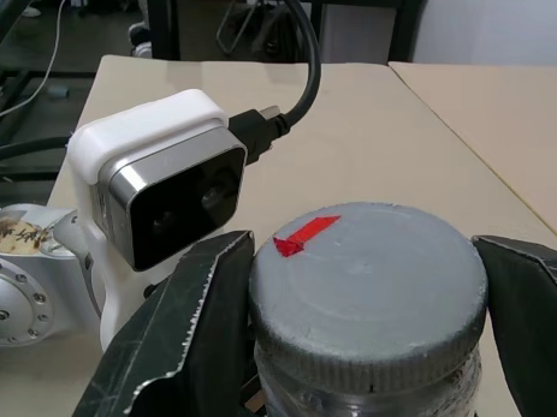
Tell me how wide the lid at (367, 291) is.
A) 4.2 cm
B) 8.2 cm
Answer:
A) 4.2 cm
the depth at the lid at (367, 291)?
A) 8.5 cm
B) 4.0 cm
Answer:
A) 8.5 cm
